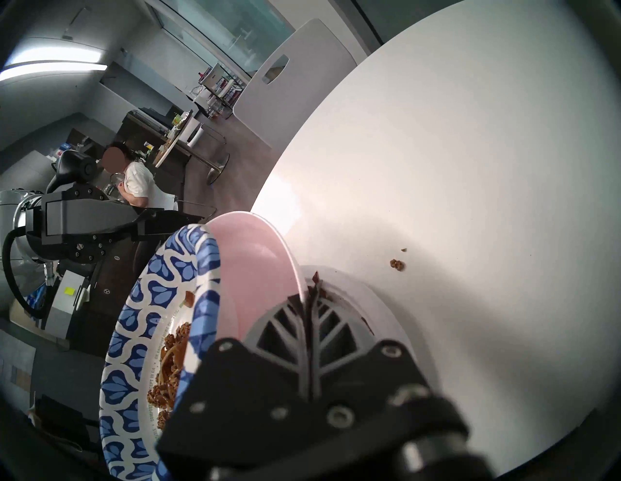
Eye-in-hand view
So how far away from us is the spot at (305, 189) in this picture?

354 mm

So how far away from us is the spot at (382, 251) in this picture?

222 mm

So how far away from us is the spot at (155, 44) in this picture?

4115 mm

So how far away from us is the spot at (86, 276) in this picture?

1719 mm

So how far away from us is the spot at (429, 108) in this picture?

257 mm

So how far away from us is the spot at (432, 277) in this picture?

181 mm

